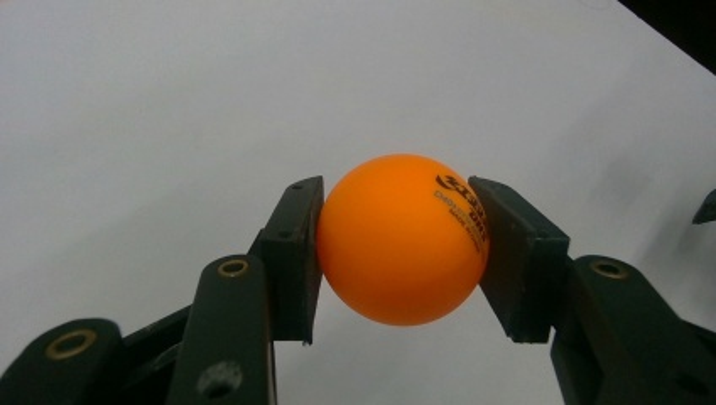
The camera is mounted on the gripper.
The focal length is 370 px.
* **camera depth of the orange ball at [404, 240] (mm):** 80
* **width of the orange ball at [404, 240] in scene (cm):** 4.2
